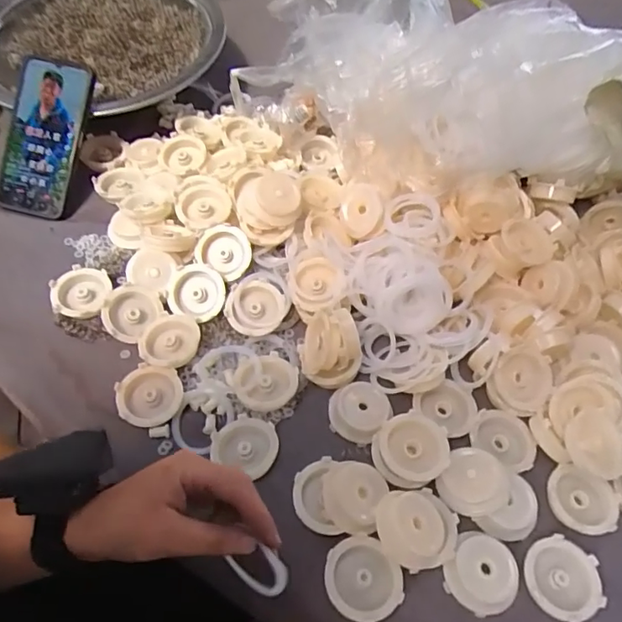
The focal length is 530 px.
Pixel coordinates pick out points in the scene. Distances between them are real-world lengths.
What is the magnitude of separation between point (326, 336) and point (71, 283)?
10.14 inches

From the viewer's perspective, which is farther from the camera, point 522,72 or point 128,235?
point 128,235

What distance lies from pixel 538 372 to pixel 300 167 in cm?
33.6

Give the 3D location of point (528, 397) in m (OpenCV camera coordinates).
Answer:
(0.189, 0.075, 0.468)

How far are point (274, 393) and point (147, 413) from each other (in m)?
0.108

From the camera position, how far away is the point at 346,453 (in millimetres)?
425

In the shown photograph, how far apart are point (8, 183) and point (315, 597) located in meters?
0.505

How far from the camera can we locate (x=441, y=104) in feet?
1.572

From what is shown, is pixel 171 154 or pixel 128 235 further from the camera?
pixel 171 154

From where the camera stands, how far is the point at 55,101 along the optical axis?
56.1cm

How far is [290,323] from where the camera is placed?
0.508 metres

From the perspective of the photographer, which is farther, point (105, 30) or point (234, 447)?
point (105, 30)

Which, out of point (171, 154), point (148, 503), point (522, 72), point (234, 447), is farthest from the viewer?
point (171, 154)

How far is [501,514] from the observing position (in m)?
0.402

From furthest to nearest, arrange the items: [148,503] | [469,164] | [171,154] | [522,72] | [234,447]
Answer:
[171,154] → [469,164] → [522,72] → [234,447] → [148,503]

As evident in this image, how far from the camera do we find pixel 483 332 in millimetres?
465

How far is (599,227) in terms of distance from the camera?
58.9 cm

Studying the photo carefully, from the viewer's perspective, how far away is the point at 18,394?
18.04 inches

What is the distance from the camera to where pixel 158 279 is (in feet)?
1.631

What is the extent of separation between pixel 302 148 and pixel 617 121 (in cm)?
32.4

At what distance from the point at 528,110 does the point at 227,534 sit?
455mm

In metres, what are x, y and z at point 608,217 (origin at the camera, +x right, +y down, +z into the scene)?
(0.319, -0.100, 0.581)

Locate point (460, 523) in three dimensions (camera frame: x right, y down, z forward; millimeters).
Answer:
(114, 162, 406)
